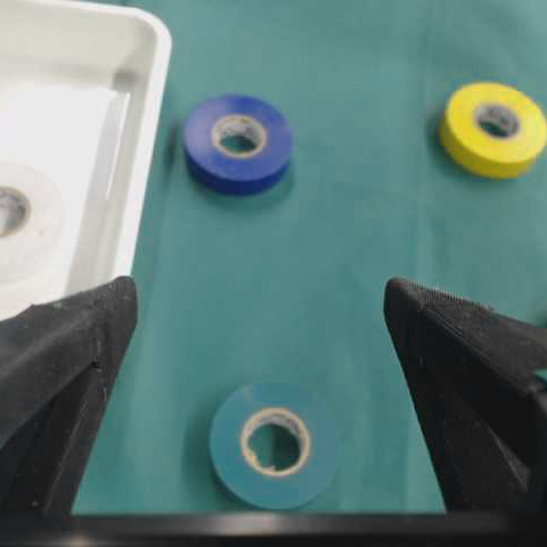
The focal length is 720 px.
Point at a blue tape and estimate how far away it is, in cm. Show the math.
Position in the image: (251, 171)
Edges: (183, 139), (291, 150)
Size in pixels = √((291 − 183)² + (150 − 139)²) = 109 px
True size ≈ 7.3 cm
Distance = focal length × true size ÷ size in pixels = 720 × 7.3 ÷ 109 = 48.2 cm
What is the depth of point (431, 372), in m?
0.14
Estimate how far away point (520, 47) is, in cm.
59.0
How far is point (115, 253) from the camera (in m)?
0.41
